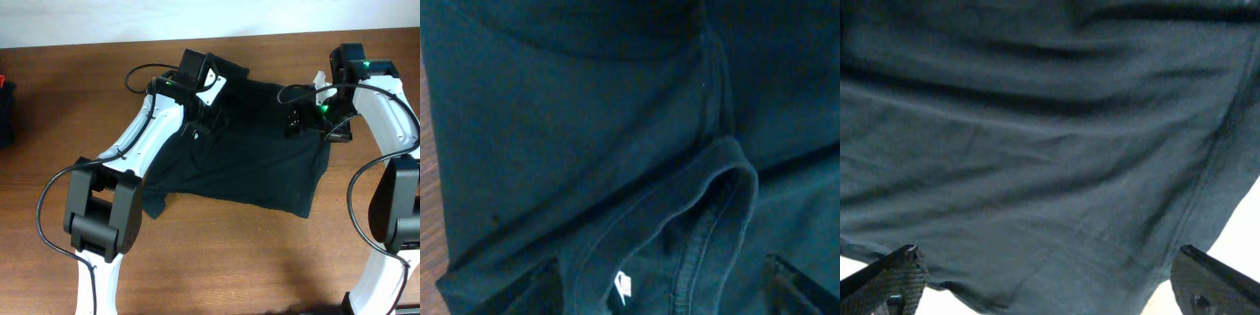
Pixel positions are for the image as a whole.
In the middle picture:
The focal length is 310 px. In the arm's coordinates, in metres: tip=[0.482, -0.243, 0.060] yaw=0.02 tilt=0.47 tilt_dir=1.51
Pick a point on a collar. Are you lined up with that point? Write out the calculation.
Collar: at (720, 196)
Spot straight below the gripper: (658, 236)
Gap right in the picture: about 0.029 m
Gap up in the picture: about 0.019 m
Picture right, in the arm's axes = (cos(yaw), sin(yaw)) = (cos(0.02), sin(0.02)) = (1.000, 0.020)
Picture up, in the arm's axes = (-sin(yaw), cos(yaw)) = (-0.020, 1.000)
Move = gap right * picture right + gap up * picture up = 0.029 * (1.000, 0.020) + 0.019 * (-0.020, 1.000) = (0.029, 0.020) m
Goal = tip + move = (0.482, -0.243) + (0.029, 0.020) = (0.511, -0.223) m
Length of the move = sqrt(0.029^2 + 0.020^2) = 0.035 m
Lined up (within 0.02 m)? 0.035 >= 0.02, so no
